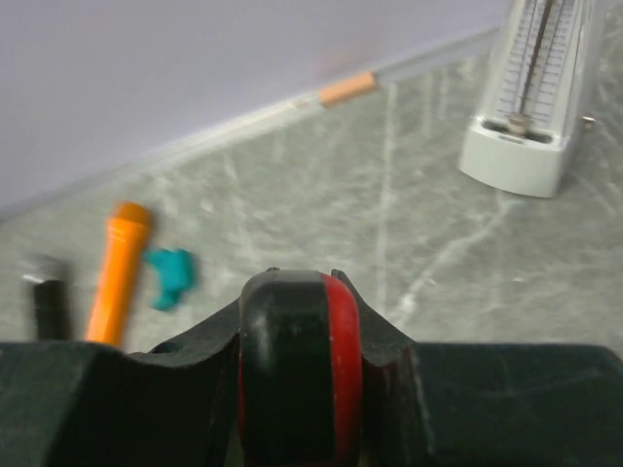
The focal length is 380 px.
<question>Is the gap between the camera and pixel (39, 428) smaller than 10 millimeters? Write 1 for yes and 0 for no.</question>
<answer>0</answer>
<question>distance from camera to pixel (556, 103), in millimetres? Number only.</question>
<answer>290</answer>
<question>Of the two, pixel (62, 396) and pixel (479, 74), which is closest to the camera?</question>
<answer>pixel (62, 396)</answer>
<question>I need to know which of pixel (564, 28) and pixel (180, 353) is farther from the camera.</question>
<answer>pixel (564, 28)</answer>
<question>Please verify whether the lens is less than 1100 millimeters from pixel (302, 217). Write 1 for yes and 0 for no.</question>
<answer>1</answer>
<question>Measure pixel (479, 74) to pixel (564, 28), straight line. (in millimetres) Number only.</question>
<answer>197</answer>
